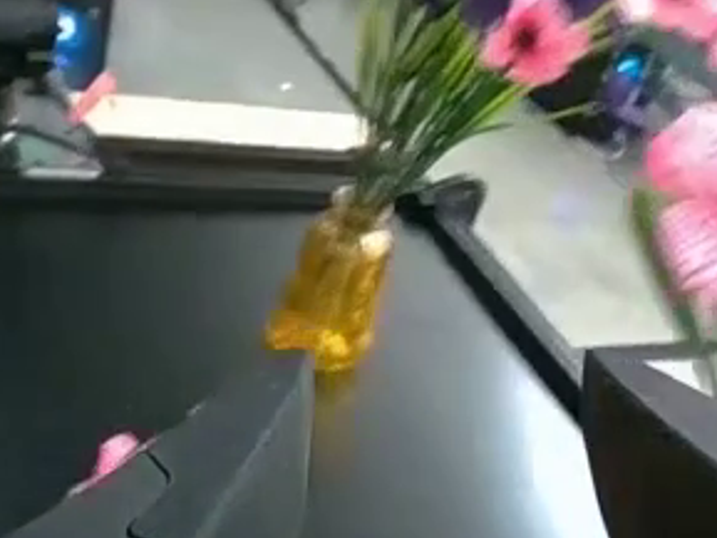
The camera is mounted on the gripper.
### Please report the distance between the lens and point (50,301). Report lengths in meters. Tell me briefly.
Point (50,301) has a depth from the camera of 0.501m.

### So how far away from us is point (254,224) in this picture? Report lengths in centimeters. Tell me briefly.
From the lens, point (254,224) is about 64.4cm away.

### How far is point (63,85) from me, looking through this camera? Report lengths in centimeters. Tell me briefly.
The camera is separated from point (63,85) by 61.2cm.

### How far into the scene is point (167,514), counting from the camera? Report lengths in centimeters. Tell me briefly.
The distance from the camera to point (167,514) is 6.4cm.

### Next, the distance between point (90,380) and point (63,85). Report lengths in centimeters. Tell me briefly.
A string stretched from point (90,380) to point (63,85) would measure 26.4cm.

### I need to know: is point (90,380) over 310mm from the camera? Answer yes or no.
Yes.

